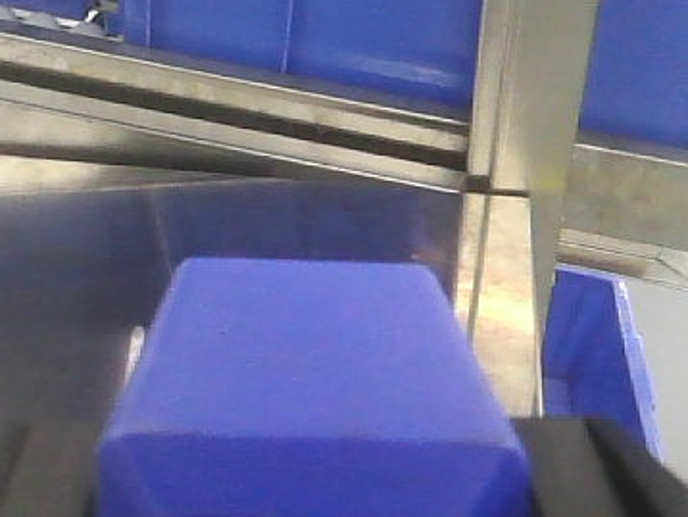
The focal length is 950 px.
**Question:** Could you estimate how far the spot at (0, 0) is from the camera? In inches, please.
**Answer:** 28.3

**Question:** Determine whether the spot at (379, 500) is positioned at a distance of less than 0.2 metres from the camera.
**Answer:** yes

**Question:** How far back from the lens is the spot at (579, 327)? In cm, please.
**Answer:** 121.0

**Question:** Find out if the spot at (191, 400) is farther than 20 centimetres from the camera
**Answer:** no

